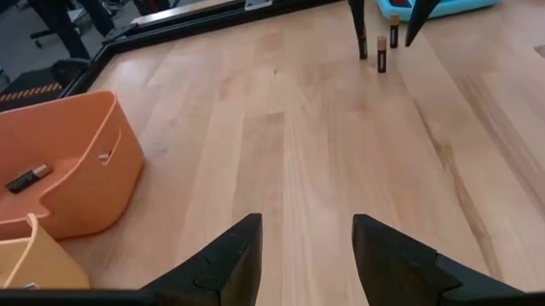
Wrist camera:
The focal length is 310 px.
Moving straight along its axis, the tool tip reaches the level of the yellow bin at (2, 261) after 13.0 cm.
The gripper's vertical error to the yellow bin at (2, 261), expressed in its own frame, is 10.7 cm down.
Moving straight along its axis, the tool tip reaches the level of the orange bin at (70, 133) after 25.7 cm.
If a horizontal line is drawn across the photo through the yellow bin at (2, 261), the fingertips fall above it.
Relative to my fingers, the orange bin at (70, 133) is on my left.
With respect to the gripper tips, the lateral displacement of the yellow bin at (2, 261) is 25.6 cm to the left.
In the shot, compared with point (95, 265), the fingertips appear higher.
